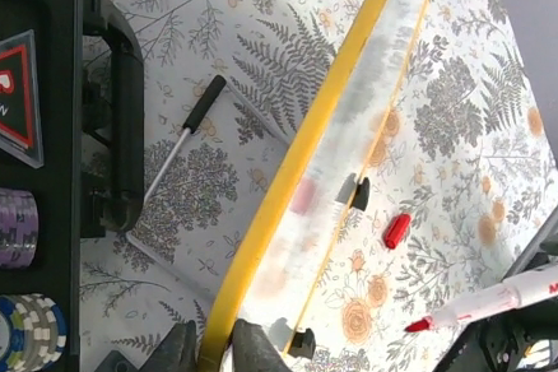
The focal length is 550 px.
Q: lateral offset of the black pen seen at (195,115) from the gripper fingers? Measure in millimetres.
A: 22 mm to the left.
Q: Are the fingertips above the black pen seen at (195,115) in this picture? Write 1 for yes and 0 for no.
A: 0.
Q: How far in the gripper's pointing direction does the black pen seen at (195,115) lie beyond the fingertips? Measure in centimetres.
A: 25.9 cm.
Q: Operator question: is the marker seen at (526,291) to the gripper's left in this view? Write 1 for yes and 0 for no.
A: 0
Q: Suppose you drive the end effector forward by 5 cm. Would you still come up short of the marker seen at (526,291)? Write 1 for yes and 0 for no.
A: 0
